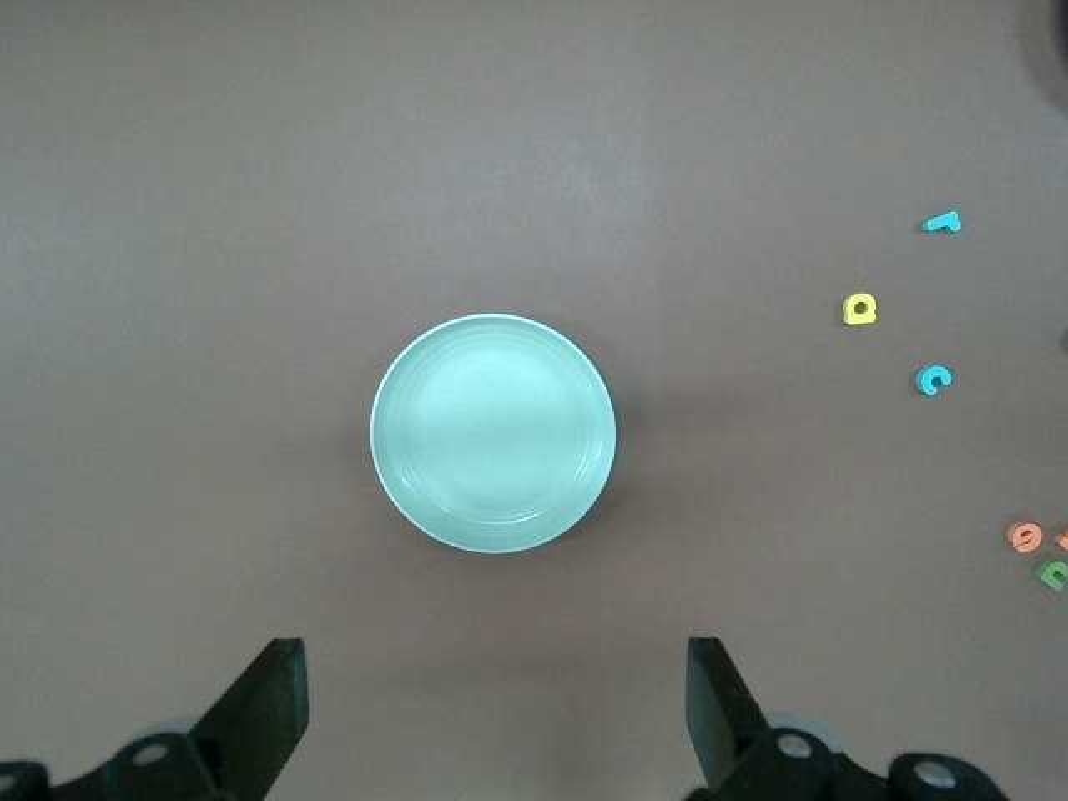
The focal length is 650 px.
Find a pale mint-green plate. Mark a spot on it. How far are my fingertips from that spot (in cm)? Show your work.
Where the fingertips would meet: pixel (498, 652), depth: about 16.4 cm
Pale mint-green plate: pixel (491, 416), depth: about 53.8 cm
Ahead = object depth - fingertip depth = 53.8 - 16.4 = 37.4 cm
Right of the fingertips: about -2.9 cm
Down from the fingertips: about -5.5 cm
Straight-line distance = sqrt(ahead^2 + right^2 + down^2) = sqrt(37.4^2 + (-2.9)^2 + (-5.5)^2) = 37.9 cm
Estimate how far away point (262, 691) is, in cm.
12.6
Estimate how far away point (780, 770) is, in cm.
9.8
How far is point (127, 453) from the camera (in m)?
0.547
